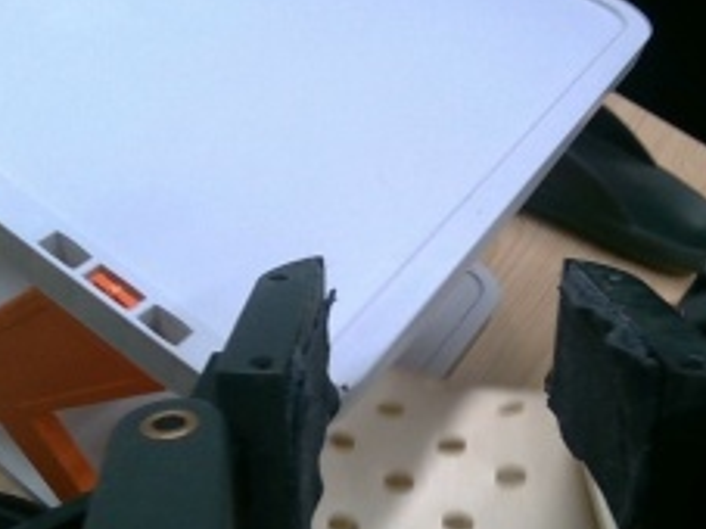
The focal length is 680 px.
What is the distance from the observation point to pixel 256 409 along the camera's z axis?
0.076 m

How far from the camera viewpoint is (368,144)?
18.3cm

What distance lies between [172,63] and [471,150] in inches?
3.36

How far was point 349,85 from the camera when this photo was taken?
201 millimetres

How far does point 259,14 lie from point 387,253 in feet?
0.335

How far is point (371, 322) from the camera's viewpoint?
0.140 meters

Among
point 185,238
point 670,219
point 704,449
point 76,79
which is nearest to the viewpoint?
point 704,449

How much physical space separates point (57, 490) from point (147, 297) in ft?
0.444

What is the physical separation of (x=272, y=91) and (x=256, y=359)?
127 mm

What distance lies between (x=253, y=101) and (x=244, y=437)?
127 mm

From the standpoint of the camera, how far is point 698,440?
0.074 metres

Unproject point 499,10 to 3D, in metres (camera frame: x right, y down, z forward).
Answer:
(0.054, -0.093, 0.252)

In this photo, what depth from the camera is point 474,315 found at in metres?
0.365

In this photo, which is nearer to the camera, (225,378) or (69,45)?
(225,378)

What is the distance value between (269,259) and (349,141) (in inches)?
1.95

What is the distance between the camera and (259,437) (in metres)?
0.077

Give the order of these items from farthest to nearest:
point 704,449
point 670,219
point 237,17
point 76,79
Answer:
point 670,219 > point 237,17 > point 76,79 > point 704,449

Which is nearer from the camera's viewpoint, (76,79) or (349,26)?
(76,79)

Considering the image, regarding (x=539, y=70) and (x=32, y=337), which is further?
(x=539, y=70)

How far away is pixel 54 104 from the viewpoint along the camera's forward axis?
168 mm

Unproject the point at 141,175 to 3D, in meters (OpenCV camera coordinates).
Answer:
(-0.048, -0.020, 0.158)

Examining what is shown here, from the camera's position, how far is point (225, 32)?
0.670 feet

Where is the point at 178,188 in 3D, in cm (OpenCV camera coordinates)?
(-4.0, -1.7, 15.8)
